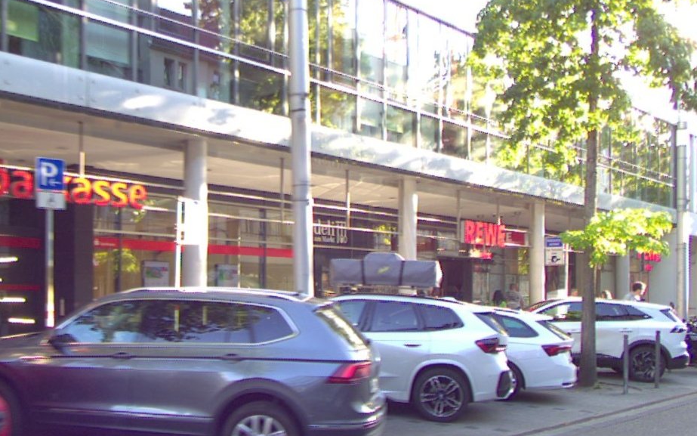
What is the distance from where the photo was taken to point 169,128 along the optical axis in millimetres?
12017

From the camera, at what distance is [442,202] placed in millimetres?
22053

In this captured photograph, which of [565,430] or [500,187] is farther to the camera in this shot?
[500,187]

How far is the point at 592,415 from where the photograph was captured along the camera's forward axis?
11026 mm

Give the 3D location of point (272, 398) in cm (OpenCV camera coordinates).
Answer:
(-67, 154, 657)

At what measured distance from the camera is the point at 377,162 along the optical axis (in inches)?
629

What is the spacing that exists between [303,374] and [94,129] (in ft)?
22.6

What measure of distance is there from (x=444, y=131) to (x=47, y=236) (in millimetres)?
9338

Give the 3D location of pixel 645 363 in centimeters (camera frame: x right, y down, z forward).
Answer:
(572, 280, 1609)

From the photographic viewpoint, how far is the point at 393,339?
10335mm

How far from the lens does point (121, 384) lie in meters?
6.61

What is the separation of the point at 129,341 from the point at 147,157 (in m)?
7.61

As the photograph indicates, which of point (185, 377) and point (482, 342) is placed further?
point (482, 342)

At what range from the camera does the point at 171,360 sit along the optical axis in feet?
21.7

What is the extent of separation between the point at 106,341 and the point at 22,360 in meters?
1.18

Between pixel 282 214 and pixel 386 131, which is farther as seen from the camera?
pixel 282 214

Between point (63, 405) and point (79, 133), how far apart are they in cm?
598

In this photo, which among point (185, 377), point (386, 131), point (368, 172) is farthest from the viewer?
point (368, 172)

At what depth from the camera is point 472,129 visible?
19.2 m

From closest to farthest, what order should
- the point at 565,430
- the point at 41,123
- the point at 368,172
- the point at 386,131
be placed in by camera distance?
the point at 565,430 → the point at 41,123 → the point at 386,131 → the point at 368,172

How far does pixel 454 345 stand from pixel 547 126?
6.80 m

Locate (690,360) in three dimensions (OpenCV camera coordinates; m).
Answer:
(6.48, 2.70, 16.03)

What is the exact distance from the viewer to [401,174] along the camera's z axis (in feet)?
58.2
